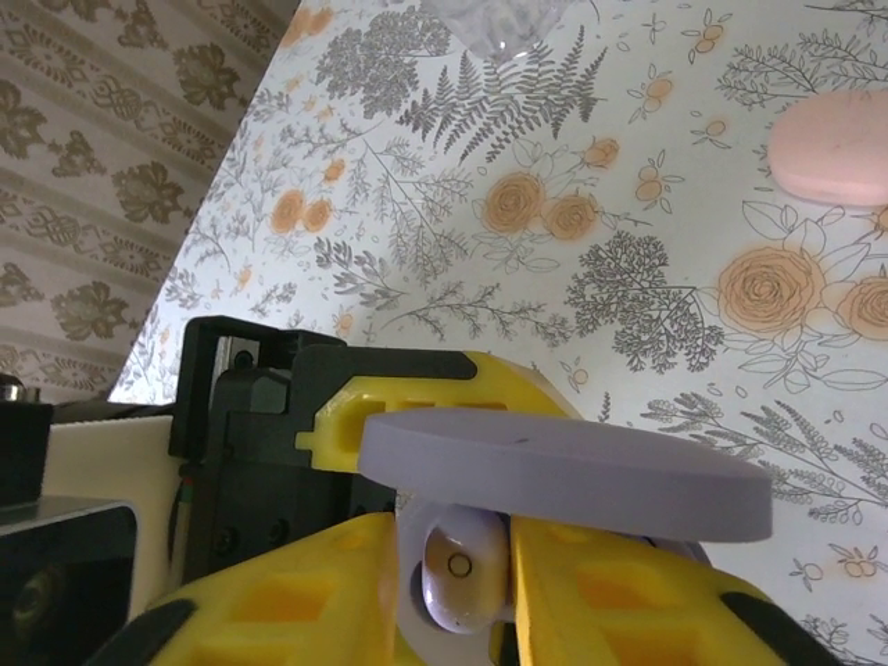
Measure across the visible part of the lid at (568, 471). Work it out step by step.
Physical size ≈ 5.5 cm
Endpoints: (364, 437), (772, 505)
Size in the image = √((772 - 364)² + (505 - 437)²) = 414 px
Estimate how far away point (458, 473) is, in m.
0.067
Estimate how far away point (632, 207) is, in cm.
28.1
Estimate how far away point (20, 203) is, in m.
0.503
